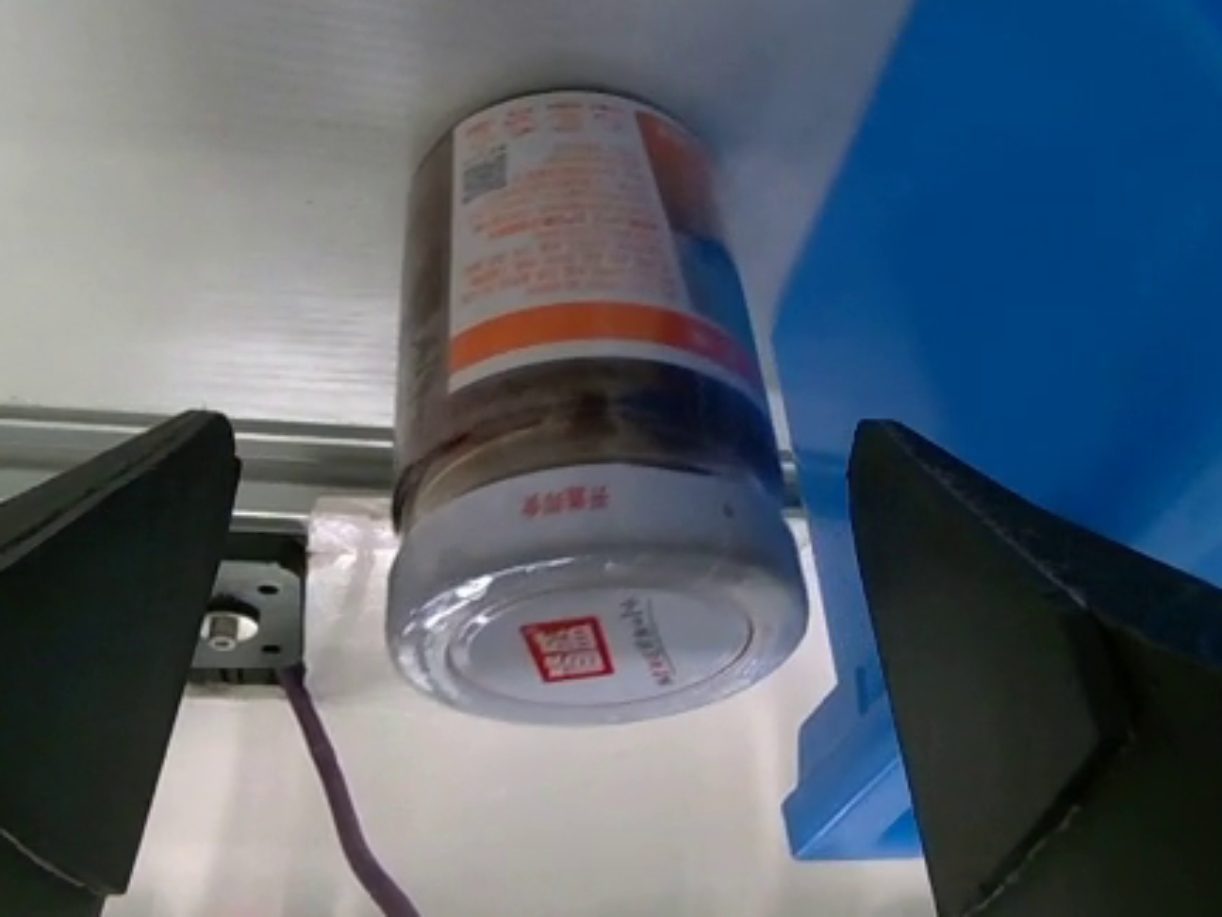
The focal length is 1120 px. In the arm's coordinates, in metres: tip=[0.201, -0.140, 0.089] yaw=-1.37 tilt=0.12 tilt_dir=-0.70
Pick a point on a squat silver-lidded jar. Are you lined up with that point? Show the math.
Squat silver-lidded jar: pixel (592, 448)
Where the gripper would land: (535, 441)
Offset right in the picture ≈ 0.007 m
Offset up in the picture ≈ 0.005 m
Picture right, in the arm's axes = (cos(yaw), sin(yaw)) = (cos(-1.37), sin(-1.37)) = (0.199, -0.980)
Picture up, in the arm's axes = (-sin(yaw), cos(yaw)) = (0.980, 0.199)
Move = offset right × picture right + offset up × picture up = 0.007 × (0.199, -0.980) + 0.005 × (0.980, 0.199) = (0.006, -0.006) m
New position = tip + move = (0.201, -0.140) + (0.006, -0.006) = (0.207, -0.146) m
Length of the move = √(0.006² + (-0.006)²) = 0.008 m
Lined up (within 0.02 m)? 0.008 < 0.02, so yes
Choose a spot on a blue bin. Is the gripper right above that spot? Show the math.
Blue bin: pixel (1164, 193)
Where the gripper would land: (535, 441)
Offset right in the picture ≈ 0.067 m
Offset up in the picture ≈ 0.044 m
Picture right, in the arm's axes = (cos(yaw), sin(yaw)) = (cos(-1.37), sin(-1.37)) = (0.199, -0.980)
Picture up, in the arm's axes = (-sin(yaw), cos(yaw)) = (0.980, 0.199)
Move = offset right × picture right + offset up × picture up = 0.067 × (0.199, -0.980) + 0.044 × (0.980, 0.199) = (0.056, -0.057) m
New position = tip + move = (0.201, -0.140) + (0.056, -0.057) = (0.257, -0.197) m
Length of the move = √(0.056² + (-0.057)²) = 0.080 m
Lined up (within 0.02 m)? 0.080 ≥ 0.02, so no
